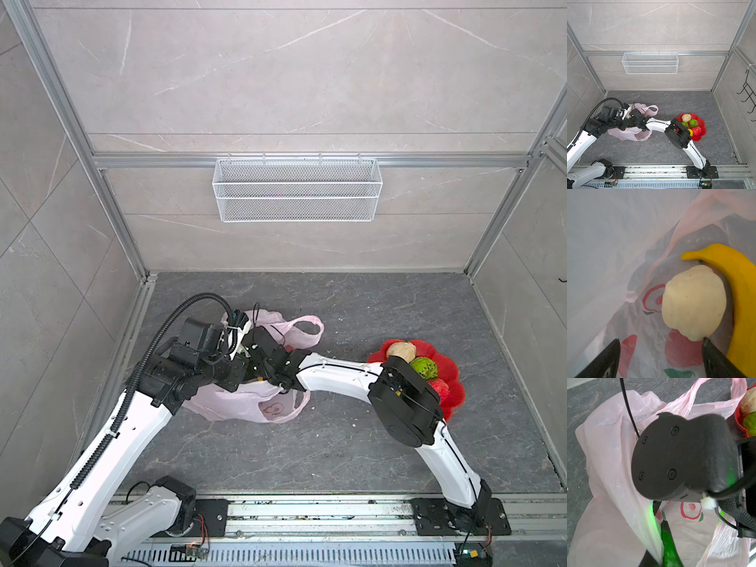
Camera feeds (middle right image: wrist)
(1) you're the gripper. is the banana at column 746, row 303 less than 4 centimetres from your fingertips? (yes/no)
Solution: no
